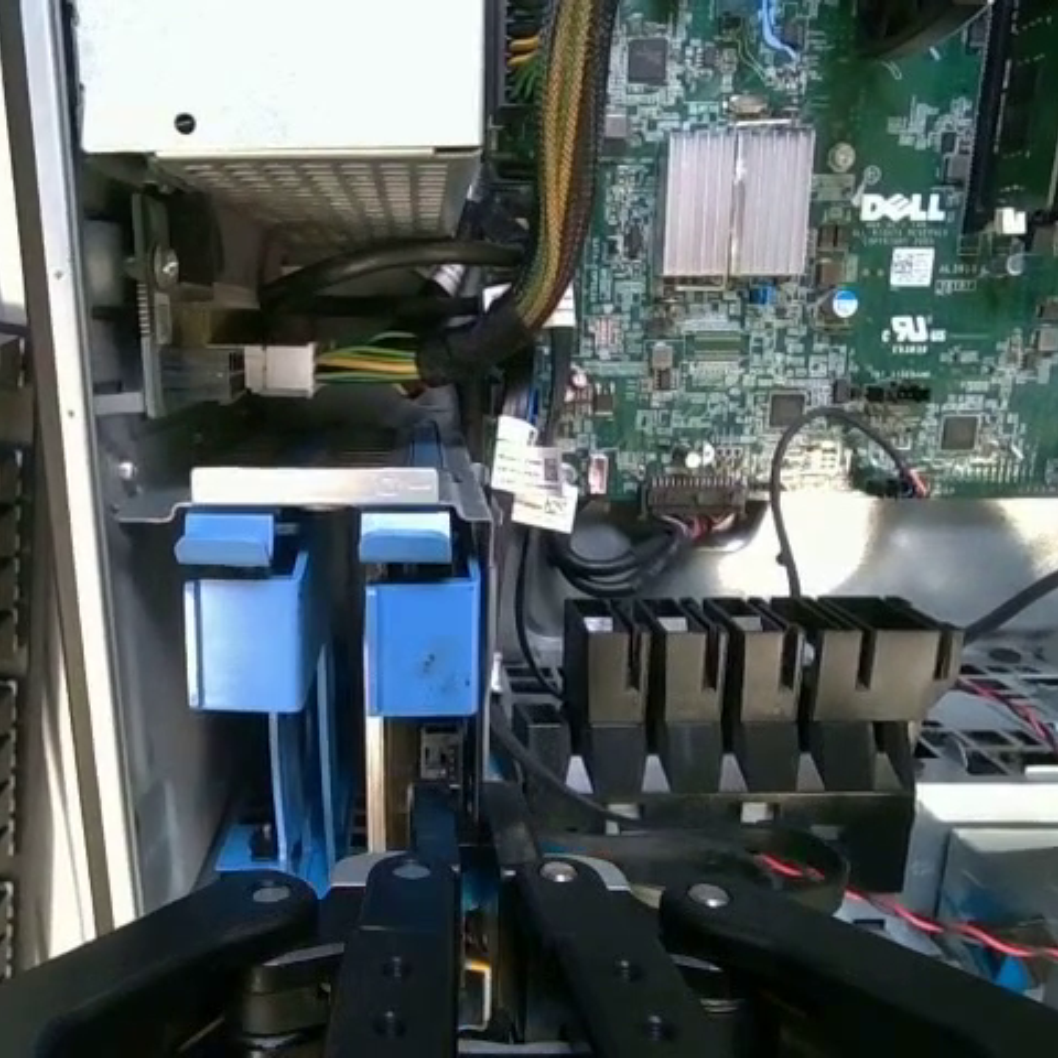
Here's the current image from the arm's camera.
**The silver heatsink located at (737,199) never gets reached by a sideways scan starting at the image centre if the scan goes which way, left or right?
(a) right
(b) left**
b

**To hold on to the silver heatsink located at (737,199) with a single half-width crop, which side should I cut away, right or left?
(a) right
(b) left**
b

